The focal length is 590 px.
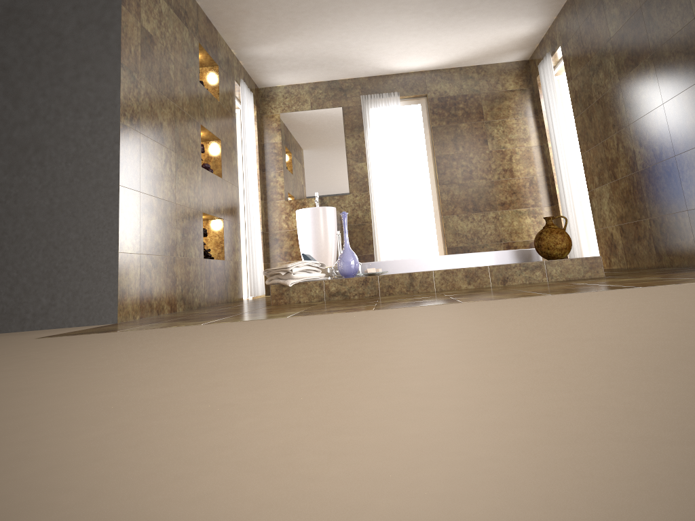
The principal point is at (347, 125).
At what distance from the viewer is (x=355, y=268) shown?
142 inches

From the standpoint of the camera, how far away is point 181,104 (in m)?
4.34

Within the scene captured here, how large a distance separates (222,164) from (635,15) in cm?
355

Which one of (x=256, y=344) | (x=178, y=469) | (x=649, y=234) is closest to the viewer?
(x=178, y=469)

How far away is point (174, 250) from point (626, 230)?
11.5ft

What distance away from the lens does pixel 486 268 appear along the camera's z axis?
139 inches

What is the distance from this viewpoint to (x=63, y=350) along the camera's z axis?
64.9 inches

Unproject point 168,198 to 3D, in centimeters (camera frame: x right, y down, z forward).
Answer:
(-118, 48, 388)

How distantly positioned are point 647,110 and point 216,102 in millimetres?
3502

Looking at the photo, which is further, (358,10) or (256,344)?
(358,10)

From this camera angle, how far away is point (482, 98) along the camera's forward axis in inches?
279

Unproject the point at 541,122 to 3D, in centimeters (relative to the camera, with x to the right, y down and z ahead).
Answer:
(227, -4, 688)

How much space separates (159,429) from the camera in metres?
0.59

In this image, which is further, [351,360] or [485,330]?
[485,330]

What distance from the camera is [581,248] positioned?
573 cm

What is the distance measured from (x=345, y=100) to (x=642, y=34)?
373cm

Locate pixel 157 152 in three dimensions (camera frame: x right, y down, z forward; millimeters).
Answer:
(-1220, 176, 3773)

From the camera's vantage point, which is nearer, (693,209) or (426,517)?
(426,517)

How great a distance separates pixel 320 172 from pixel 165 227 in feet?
10.9

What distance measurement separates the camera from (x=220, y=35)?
5.70 metres

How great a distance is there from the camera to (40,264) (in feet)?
10.2

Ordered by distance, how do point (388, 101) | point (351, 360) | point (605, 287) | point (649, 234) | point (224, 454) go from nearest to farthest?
point (224, 454)
point (351, 360)
point (605, 287)
point (649, 234)
point (388, 101)

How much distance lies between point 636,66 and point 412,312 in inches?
125
